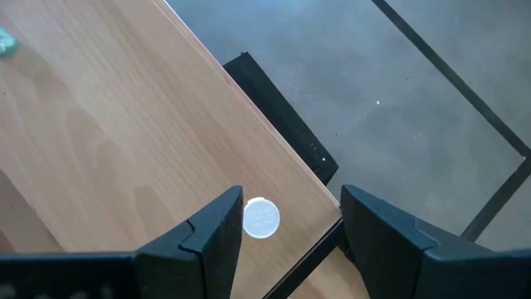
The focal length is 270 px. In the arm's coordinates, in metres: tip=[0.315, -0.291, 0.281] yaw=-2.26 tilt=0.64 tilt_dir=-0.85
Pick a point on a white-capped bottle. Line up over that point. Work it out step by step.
White-capped bottle: pixel (261, 218)
Where the gripper would land: (272, 209)
Gap right in the picture ≈ -0.008 m
Gap up in the picture ≈ -0.006 m
Picture right, in the arm's axes = (cos(yaw), sin(yaw)) = (cos(-2.26), sin(-2.26)) = (-0.636, -0.772)
Picture up, in the arm's axes = (-sin(yaw), cos(yaw)) = (0.772, -0.636)
Move = gap right · picture right + gap up · picture up = -0.008 · (-0.636, -0.772) + (-0.006) · (0.772, -0.636) = (0.000, 0.010) m
Goal = tip + move = (0.315, -0.291) + (0.000, 0.010) = (0.315, -0.281) m
Distance to move = √(0.000² + 0.010²) = 0.010 m
Lined up before moving (within 0.02 m)? 0.010 < 0.02, so yes
